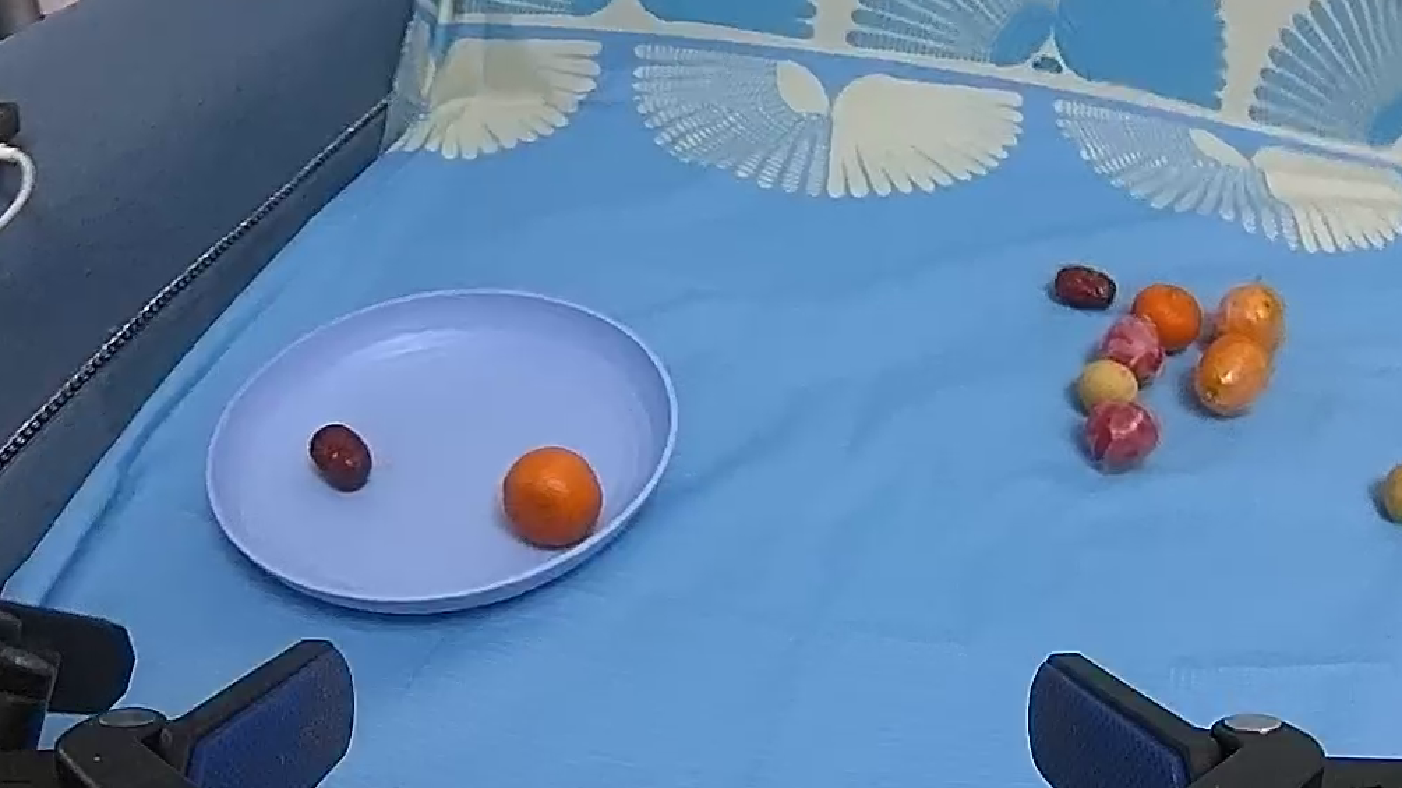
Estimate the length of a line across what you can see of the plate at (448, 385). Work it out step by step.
Physical span ≈ 19.9 cm
Edge pixels: (208, 495), (675, 407)
Span in the image = √((675 - 208)² + (495 - 407)²) = 475 px
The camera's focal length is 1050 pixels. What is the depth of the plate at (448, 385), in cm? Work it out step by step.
Distance from the camera = focal length · physical span / span in the image = 1050 · 19.9 / 475 = 44.0 cm
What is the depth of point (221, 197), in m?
0.522
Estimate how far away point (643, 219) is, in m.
0.606
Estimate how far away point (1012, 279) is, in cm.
54.4
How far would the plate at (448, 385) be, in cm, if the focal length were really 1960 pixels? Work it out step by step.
Distance from the camera = focal length · physical span / span in the image = 1960 · 19.9 / 475 = 82.1 cm
